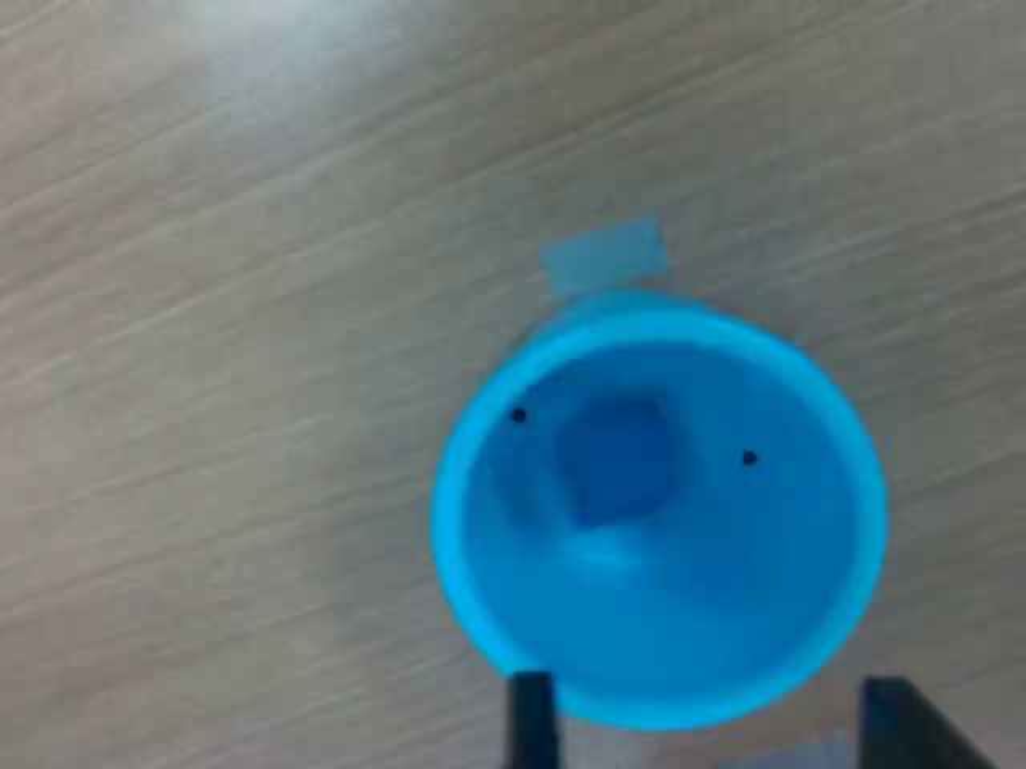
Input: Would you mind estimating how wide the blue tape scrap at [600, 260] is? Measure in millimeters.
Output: 16 millimeters
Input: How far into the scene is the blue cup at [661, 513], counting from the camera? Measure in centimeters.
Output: I'd estimate 28.8 centimeters.
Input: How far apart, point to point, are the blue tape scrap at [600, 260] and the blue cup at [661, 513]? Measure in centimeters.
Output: It's about 7.7 centimeters.
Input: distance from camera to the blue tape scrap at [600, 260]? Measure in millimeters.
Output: The depth is 274 millimeters.
